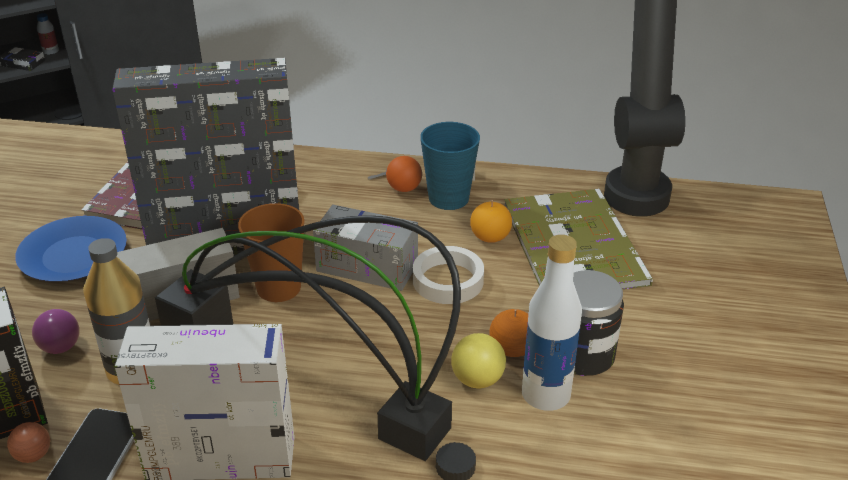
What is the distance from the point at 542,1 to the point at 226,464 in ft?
11.366

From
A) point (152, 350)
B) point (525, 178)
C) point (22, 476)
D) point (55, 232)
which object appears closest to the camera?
point (152, 350)

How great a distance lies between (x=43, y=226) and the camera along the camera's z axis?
4.735 feet

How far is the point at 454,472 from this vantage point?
1082 mm

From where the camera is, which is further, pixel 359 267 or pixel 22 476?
pixel 359 267

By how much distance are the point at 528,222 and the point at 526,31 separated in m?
2.664

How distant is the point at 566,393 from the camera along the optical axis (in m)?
1.171

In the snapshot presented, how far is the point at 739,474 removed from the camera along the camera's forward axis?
110.1 centimetres

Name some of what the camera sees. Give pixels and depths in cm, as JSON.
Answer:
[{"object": "bottle", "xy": [553, 330], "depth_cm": 109.9}]

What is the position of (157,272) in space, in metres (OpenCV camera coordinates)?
(-0.344, 0.042, 1.265)

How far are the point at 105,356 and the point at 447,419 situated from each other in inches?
16.60

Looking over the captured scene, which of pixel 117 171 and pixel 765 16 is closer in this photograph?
pixel 117 171

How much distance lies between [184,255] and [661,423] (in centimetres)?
64.0

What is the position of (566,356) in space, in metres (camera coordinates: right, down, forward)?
(0.164, 0.134, 1.128)

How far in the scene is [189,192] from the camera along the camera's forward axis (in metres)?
1.334

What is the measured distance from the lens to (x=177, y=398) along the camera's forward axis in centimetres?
101.4

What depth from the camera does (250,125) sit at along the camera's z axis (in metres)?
1.286

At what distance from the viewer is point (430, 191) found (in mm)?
1502
